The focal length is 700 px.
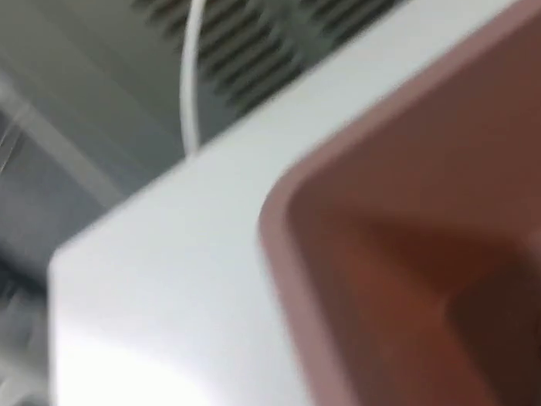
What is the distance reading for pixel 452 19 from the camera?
352 mm

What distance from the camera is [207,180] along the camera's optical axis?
1.337 ft

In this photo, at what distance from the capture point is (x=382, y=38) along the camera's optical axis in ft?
1.255

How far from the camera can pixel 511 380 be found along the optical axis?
0.222 m

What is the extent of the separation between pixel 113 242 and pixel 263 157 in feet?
0.365

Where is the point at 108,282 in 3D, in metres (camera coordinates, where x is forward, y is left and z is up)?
(0.409, 0.091, -0.046)

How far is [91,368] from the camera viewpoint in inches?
14.70

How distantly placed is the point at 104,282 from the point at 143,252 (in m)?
0.029

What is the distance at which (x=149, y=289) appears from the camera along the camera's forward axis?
38.2 cm

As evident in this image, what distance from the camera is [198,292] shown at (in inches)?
13.97

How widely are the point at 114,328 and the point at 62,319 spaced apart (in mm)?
50

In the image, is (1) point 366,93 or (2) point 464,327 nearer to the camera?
(2) point 464,327

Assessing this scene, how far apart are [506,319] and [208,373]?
142 mm

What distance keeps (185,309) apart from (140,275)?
0.050 m

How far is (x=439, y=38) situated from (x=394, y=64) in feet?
0.087

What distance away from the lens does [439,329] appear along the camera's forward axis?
242 mm

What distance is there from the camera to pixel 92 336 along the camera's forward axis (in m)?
0.388

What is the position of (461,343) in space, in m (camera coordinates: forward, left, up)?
(0.239, -0.067, -0.049)

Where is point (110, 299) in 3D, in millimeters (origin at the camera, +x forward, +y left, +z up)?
(398, 88, -53)
